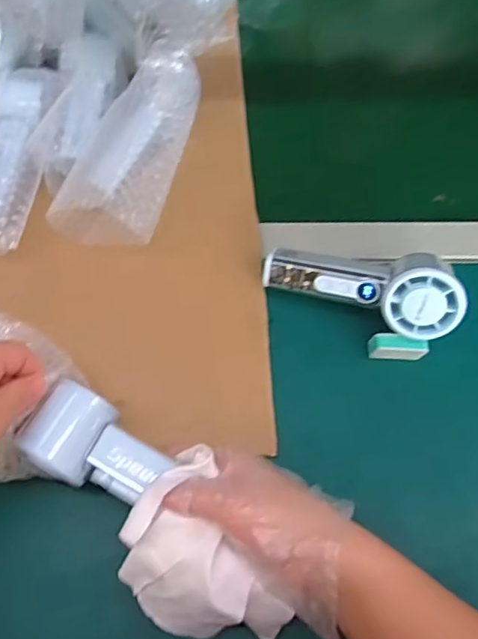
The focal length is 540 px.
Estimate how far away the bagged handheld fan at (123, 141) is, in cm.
48.8
